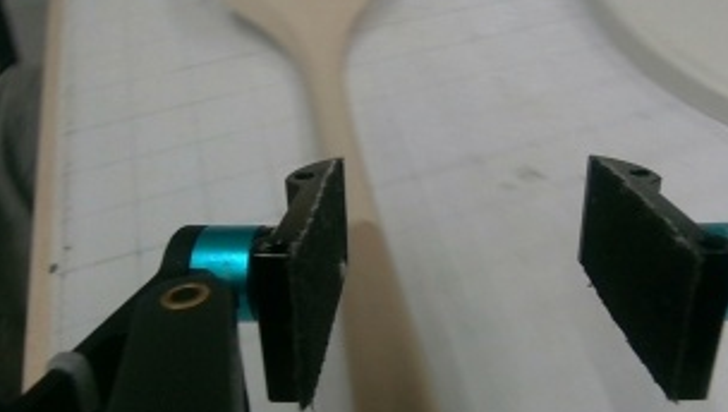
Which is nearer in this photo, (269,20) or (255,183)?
(255,183)

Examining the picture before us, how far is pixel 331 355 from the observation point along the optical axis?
0.515ft

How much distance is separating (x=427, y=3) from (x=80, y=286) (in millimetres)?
176

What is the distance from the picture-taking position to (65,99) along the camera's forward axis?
0.703ft

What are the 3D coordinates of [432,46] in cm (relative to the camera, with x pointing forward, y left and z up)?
(21.7, -2.9, 6.8)

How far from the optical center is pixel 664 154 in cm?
18.3

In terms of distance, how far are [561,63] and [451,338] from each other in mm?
125

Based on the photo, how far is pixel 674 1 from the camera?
208 mm

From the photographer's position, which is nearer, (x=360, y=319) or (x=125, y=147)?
(x=360, y=319)

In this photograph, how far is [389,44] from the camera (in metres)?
0.219

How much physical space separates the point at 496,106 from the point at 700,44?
0.088 metres

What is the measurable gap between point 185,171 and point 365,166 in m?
0.065

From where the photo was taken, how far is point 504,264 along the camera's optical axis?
16.6cm

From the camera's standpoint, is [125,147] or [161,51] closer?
[125,147]

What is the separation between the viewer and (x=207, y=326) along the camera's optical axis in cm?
6.6

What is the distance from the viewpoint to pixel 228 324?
0.066 meters

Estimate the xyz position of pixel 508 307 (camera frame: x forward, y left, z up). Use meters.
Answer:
(0.160, -0.045, -0.032)

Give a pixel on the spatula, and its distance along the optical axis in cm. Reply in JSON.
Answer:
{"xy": [317, 37], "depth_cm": 21.7}
